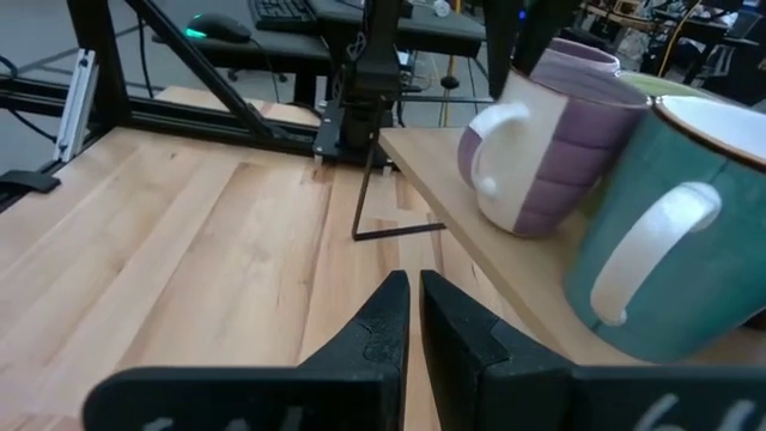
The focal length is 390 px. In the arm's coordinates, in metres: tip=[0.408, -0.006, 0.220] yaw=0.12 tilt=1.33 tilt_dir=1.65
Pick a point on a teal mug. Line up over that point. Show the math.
Teal mug: at (670, 228)
Going straight down, the gripper lands: below the picture
Gap right in the picture ≈ 0.100 m
Gap up in the picture ≈ 0.039 m
Picture right, in the arm's axes = (cos(yaw), sin(yaw)) = (cos(0.12), sin(0.12)) = (0.993, 0.120)
Picture up, in the arm's axes = (-sin(yaw), cos(yaw)) = (-0.120, 0.993)
Move = gap right × picture right + gap up × picture up = 0.100 × (0.993, 0.120) + 0.039 × (-0.120, 0.993) = (0.095, 0.051) m
Goal = tip + move = (0.408, -0.006) + (0.095, 0.051) = (0.503, 0.045) m
Length of the move = √(0.095² + 0.051²) = 0.108 m
Lined up already (within 0.02 m)? 0.108 ≥ 0.02, so no
